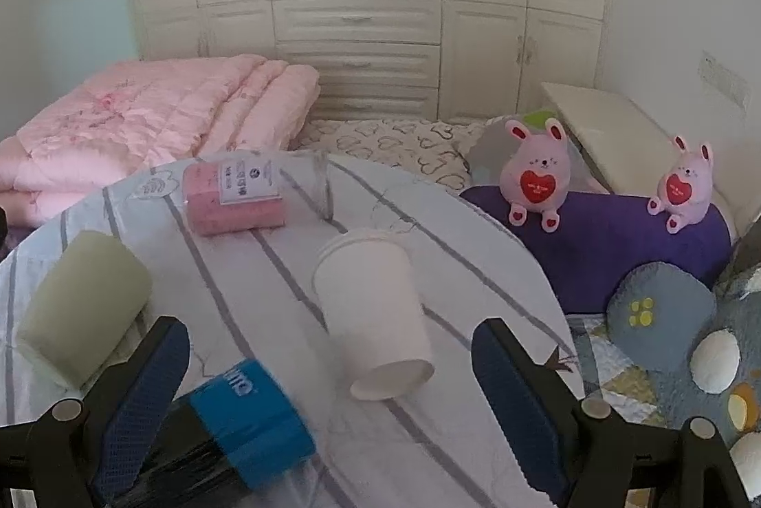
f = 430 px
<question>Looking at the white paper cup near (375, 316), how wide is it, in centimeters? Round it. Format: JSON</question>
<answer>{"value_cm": 6}</answer>
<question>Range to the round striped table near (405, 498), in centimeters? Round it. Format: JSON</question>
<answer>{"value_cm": 19}</answer>
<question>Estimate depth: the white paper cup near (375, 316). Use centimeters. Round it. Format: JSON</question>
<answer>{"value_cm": 23}</answer>
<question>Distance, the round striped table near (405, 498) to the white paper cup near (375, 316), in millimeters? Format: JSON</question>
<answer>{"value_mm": 106}</answer>
